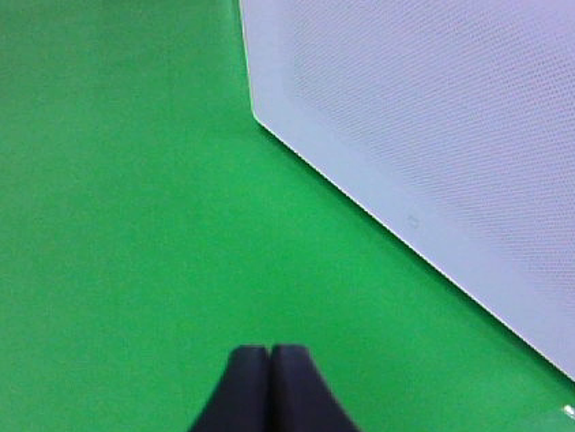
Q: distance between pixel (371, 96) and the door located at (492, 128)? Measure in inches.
Just about 3.4 inches.
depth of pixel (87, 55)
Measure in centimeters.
It's 63.6 centimeters away.
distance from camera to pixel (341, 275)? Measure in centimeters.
The camera is 44.3 centimeters from pixel (341, 275).
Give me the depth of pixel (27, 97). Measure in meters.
I'd estimate 0.599 meters.
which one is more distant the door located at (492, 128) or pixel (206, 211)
Pixel (206, 211) lies farther out.
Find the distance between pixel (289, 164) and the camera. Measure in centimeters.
That's 51.7 centimeters.
